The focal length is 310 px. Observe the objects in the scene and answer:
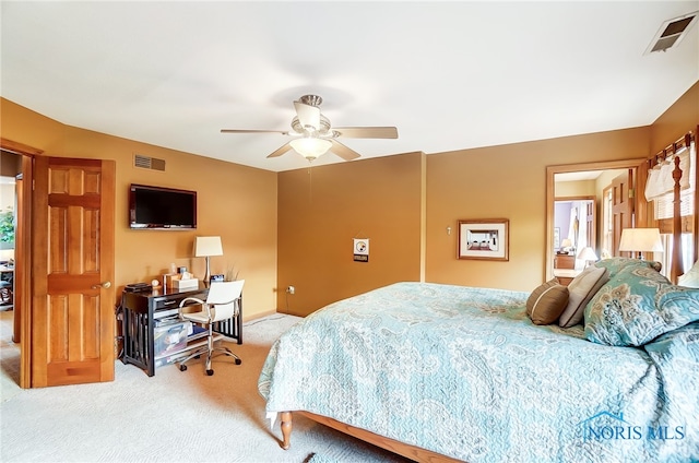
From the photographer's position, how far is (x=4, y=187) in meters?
5.99

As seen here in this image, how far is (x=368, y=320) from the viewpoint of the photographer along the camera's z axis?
6.33 ft

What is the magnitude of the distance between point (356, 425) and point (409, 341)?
601 mm

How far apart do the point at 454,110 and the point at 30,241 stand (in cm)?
395

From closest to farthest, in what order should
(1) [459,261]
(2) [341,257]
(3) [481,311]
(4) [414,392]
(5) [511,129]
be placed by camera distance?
1. (4) [414,392]
2. (3) [481,311]
3. (5) [511,129]
4. (1) [459,261]
5. (2) [341,257]

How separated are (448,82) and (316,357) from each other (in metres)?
2.06

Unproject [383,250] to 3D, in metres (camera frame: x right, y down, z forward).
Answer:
(0.48, 0.27, 4.36)

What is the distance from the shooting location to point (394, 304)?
7.63 feet

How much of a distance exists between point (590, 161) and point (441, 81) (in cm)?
224

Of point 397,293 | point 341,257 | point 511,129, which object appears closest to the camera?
point 397,293

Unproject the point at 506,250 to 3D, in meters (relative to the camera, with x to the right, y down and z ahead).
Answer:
(1.88, 0.23, 3.74)

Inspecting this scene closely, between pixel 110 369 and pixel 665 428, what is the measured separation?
391 centimetres

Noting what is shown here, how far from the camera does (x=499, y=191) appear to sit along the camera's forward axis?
379cm

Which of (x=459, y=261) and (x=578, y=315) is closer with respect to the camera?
(x=578, y=315)

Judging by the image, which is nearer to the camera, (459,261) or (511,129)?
(511,129)

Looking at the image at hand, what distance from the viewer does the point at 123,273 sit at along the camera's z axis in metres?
3.53

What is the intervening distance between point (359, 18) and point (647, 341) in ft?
6.56

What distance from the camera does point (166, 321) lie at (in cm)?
333

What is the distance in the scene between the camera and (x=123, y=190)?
3.54 meters

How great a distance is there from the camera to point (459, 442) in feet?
5.08

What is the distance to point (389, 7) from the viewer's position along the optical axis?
1466mm

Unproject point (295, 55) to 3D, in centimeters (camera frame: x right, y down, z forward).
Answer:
(-32, -105, 185)

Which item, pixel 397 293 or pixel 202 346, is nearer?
pixel 397 293
